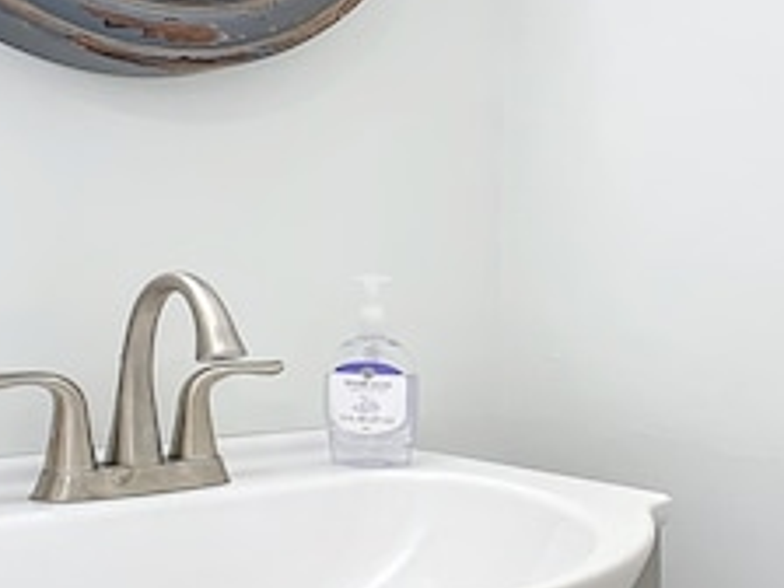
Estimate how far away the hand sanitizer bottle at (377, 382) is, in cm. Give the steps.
Edge pixels: (371, 273), (371, 467)
Real size: about 18.0 cm
Size in pixels = 467 - 273 = 194 px
Focal length: about 1170 px
Depth = focal length * real size / size in pixels = 1170 * 18.0 / 194 = 108.6 cm
